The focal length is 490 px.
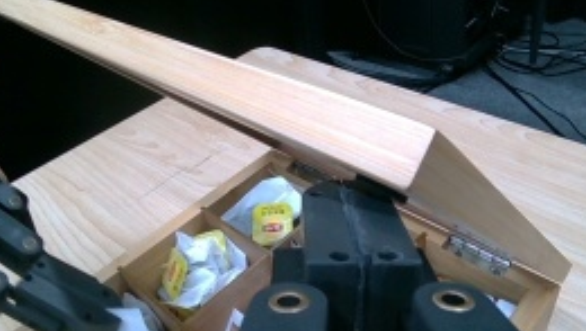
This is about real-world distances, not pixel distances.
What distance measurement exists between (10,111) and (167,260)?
0.83m

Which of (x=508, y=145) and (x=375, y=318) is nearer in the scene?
(x=375, y=318)

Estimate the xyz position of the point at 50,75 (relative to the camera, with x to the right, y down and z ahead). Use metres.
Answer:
(-0.504, -0.187, 1.033)

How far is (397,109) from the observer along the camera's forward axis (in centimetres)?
54.9

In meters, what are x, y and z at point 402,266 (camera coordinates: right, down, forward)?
(0.017, 0.016, 0.076)

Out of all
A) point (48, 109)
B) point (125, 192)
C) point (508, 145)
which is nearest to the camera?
point (508, 145)

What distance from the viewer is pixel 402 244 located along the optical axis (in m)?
0.08

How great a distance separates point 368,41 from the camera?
181.2cm

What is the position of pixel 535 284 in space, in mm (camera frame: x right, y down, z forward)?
(132, 65, 261)

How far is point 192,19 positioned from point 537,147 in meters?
1.02

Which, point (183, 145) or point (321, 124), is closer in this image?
point (321, 124)

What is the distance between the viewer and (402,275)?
0.249ft

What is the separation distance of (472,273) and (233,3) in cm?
124.9

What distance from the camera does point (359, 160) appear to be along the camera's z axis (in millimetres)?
82

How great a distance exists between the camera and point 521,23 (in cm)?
202.2

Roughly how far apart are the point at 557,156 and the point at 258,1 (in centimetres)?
116.9

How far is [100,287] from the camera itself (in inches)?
7.67

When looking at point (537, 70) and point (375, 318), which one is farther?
point (537, 70)

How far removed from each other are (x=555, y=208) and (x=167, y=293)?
31.4cm

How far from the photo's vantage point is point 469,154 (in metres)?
0.47

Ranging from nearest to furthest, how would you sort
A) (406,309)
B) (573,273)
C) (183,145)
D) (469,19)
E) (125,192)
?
(406,309) < (573,273) < (125,192) < (183,145) < (469,19)

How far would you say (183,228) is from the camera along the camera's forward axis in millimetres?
342
